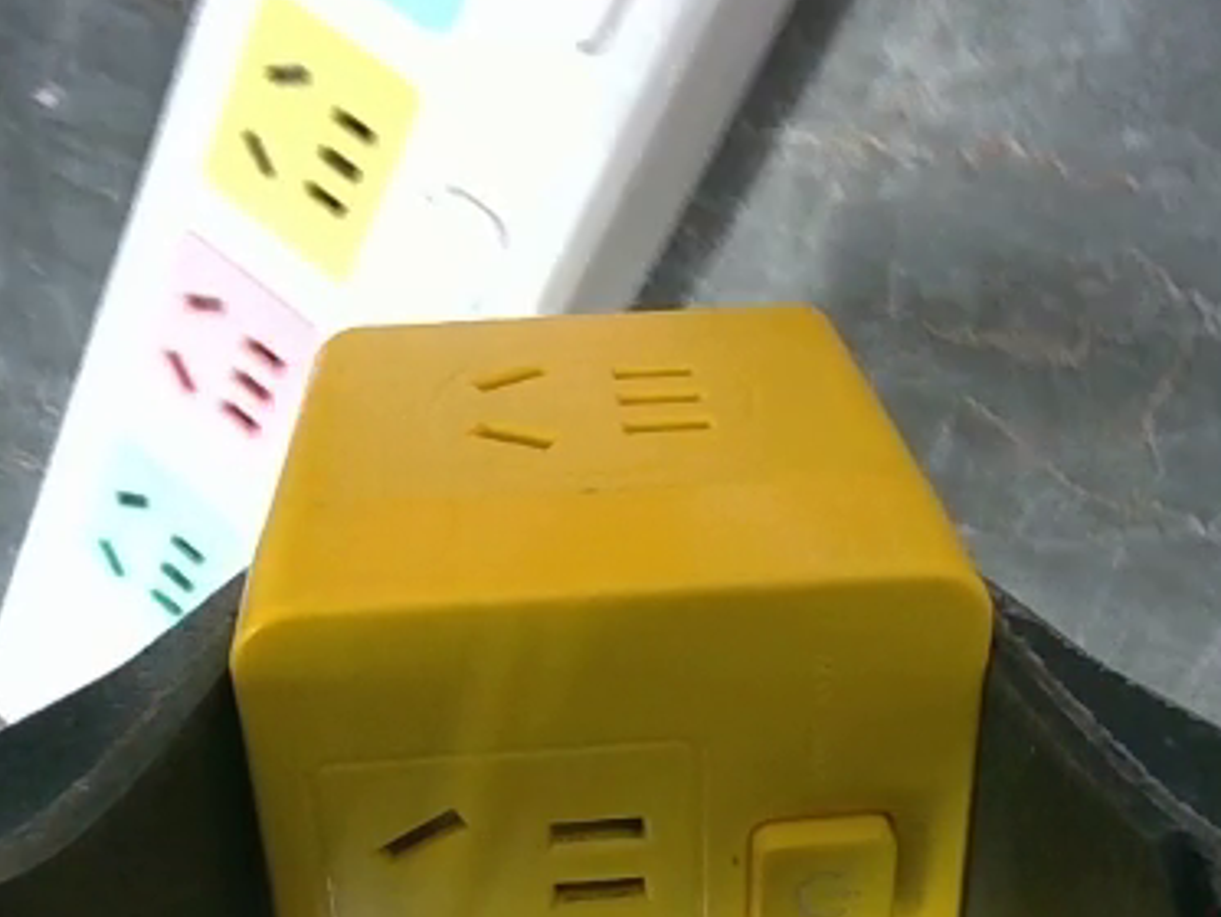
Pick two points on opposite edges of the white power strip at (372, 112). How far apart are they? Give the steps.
Actual span: about 8.1 cm
Edge pixels: (194, 19), (652, 259)
Span in pixels = sqrt((652 - 194)^2 + (259 - 19)^2) = 517 px
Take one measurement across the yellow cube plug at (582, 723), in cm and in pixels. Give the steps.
Actual span: about 5.6 cm
Edge pixels: (249, 746), (977, 696)
Span in pixels = sqrt((977 - 249)^2 + (746 - 696)^2) = 730 px
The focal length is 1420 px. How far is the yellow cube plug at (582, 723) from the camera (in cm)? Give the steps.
Distance = focal length * actual span / span in pixels = 1420 * 5.6 / 730 = 10.9 cm
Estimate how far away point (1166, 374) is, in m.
0.193
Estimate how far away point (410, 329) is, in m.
0.150
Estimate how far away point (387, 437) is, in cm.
12.9
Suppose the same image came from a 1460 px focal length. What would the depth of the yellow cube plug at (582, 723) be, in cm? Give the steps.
Distance = focal length * actual span / span in pixels = 1460 * 5.6 / 730 = 11.2 cm
